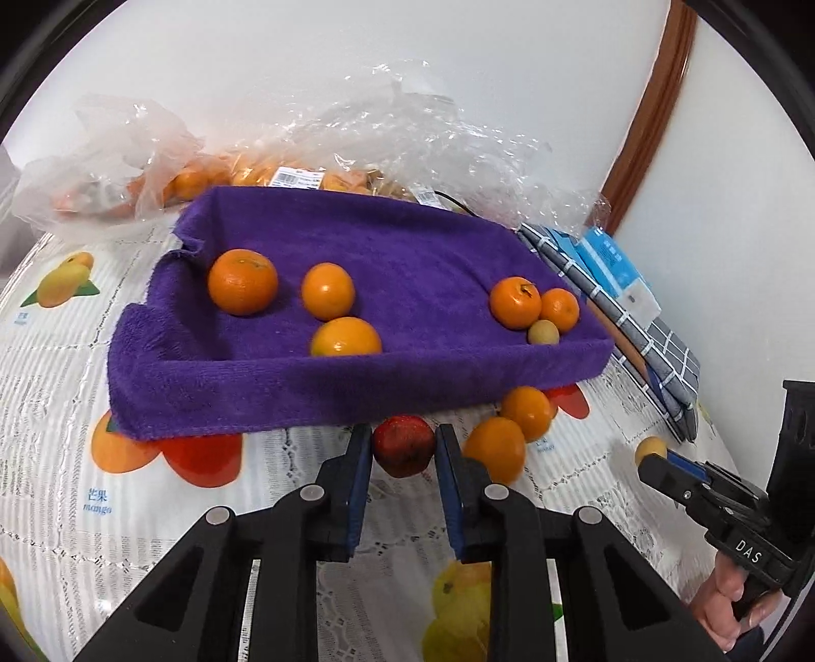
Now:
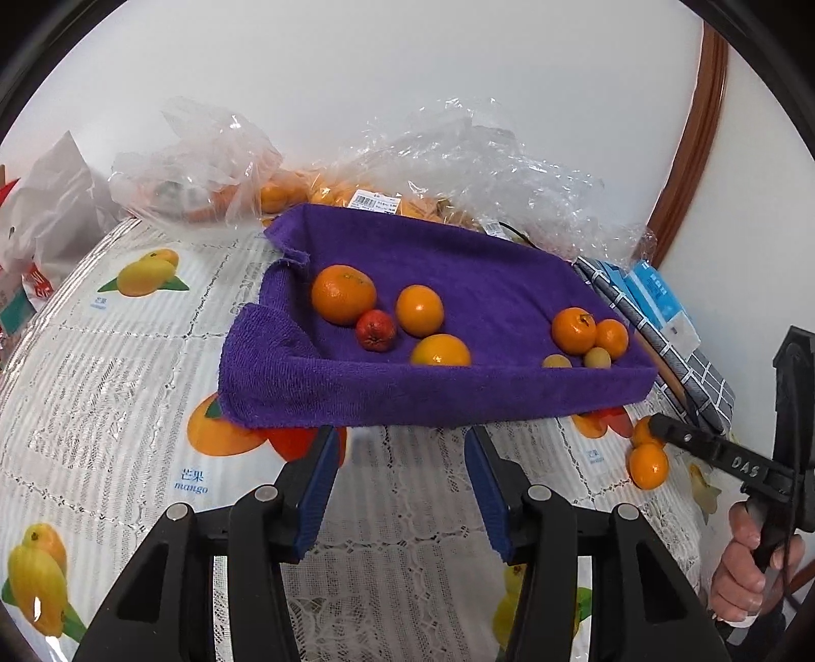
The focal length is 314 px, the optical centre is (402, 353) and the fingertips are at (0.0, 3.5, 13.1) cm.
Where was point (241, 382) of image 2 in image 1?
[125, 391]
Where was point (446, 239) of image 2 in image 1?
[371, 211]
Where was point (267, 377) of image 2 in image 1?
[144, 385]
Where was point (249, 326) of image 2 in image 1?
[128, 330]
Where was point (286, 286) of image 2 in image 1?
[175, 280]
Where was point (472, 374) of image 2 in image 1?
[375, 362]
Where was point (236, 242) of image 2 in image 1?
[150, 236]
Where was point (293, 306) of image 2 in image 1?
[188, 301]
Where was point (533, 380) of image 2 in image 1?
[457, 363]
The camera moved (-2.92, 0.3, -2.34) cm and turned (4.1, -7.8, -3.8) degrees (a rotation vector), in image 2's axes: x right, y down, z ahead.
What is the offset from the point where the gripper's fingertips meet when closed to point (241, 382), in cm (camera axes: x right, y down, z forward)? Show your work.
In image 1: (125, 391)
Lens distortion: too large to triangulate
Depth ≈ 12.6 cm
Right of the camera ≈ -7.1 cm
Down from the camera ≈ 1.3 cm
From the fingertips = (right, down, depth) − fingertips = (-7.1, 1.3, 12.6) − (0.0, 3.5, 13.1) = (-7.1, -2.2, -0.5) cm
Between the fingers? no
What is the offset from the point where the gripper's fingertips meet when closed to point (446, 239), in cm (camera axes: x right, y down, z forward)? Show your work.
In image 1: (371, 211)
Lens distortion: too large to triangulate
Depth ≈ 31.8 cm
Right of the camera ≈ 4.8 cm
Down from the camera ≈ -12.2 cm
From the fingertips = (right, down, depth) − fingertips = (4.8, -12.2, 31.8) − (0.0, 3.5, 13.1) = (4.8, -15.7, 18.7) cm
Between the fingers? no
